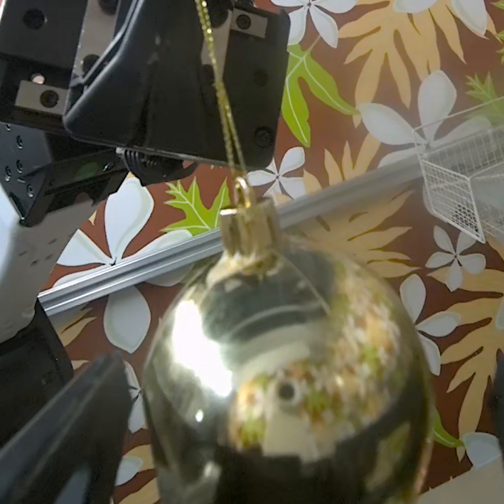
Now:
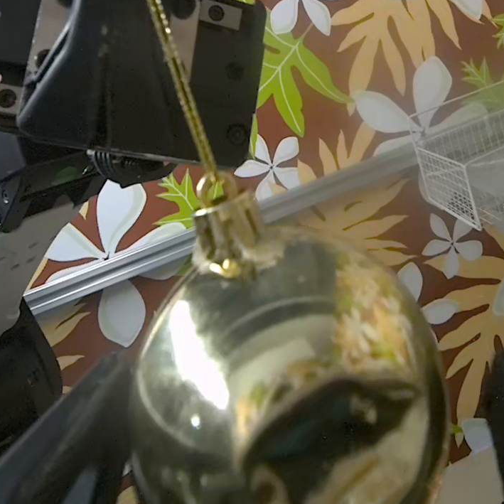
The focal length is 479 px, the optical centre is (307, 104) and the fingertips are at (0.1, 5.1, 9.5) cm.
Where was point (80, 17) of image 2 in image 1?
[135, 27]
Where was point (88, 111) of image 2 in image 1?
[132, 113]
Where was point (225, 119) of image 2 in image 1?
[253, 122]
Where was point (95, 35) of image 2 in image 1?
[148, 44]
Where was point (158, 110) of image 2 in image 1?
[195, 113]
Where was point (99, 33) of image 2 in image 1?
[152, 42]
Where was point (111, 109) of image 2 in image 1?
[153, 112]
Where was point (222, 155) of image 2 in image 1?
[250, 156]
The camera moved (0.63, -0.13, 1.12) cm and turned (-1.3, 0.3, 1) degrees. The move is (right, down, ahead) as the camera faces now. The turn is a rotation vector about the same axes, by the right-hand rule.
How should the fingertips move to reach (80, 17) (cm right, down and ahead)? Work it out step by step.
Same point in image 1: (135, 27)
Lens distortion: small
Without the rotation = (135, 27) rotated by (1.3, -0.3, -1) degrees = (130, 19)
Parallax in x = 130 − 80 = 50 px
Pixels from centre = 130 − 307 = -177 px
Depth = (focal length × move right − pixels from centre × move ahead) ÷ parallax = (479 × 0.63 − (-177) × 1.12) ÷ 50 = (301.77 − (-198.24)) ÷ 50 = 500.01 ÷ 50 = 10.0 cm
Right of the camera = (x − centre x) × depth ÷ focal length = (80 − 307) × 10.0 ÷ 479 = -4.7 cm
Down from the camera = (y − centre y) × depth ÷ focal length = (17 − 104) × 10.0 ÷ 479 = -1.8 cm
From the fingertips = (right, down, depth) − fingertips = (-4.7, -1.8, 10.0) − (0.1, 5.1, 9.5) = (-4.8, -6.9, 0.5) cm
Between the fingers? no
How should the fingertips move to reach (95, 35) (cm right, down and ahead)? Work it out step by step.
Same point in image 1: (148, 44)
Lens distortion: small
Without the rotation = (148, 44) rotated by (1.3, -0.3, -1) degrees = (144, 36)
Parallax in x = 144 − 95 = 49 px
Pixels from centre = 144 − 307 = -163 px
Depth = (focal length × move right − pixels from centre × move ahead) ÷ parallax = (479 × 0.63 − (-163) × 1.12) ÷ 49 = (301.77 − (-182.56)) ÷ 49 = 484.33 ÷ 49 = 9.9 cm
Right of the camera = (x − centre x) × depth ÷ focal length = (95 − 307) × 9.9 ÷ 479 = -4.4 cm
Down from the camera = (y − centre y) × depth ÷ focal length = (35 − 104) × 9.9 ÷ 479 = -1.4 cm
From the fingertips = (right, down, depth) − fingertips = (-4.4, -1.4, 9.9) − (0.1, 5.1, 9.5) = (-4.5, -6.5, 0.4) cm
Between the fingers? no
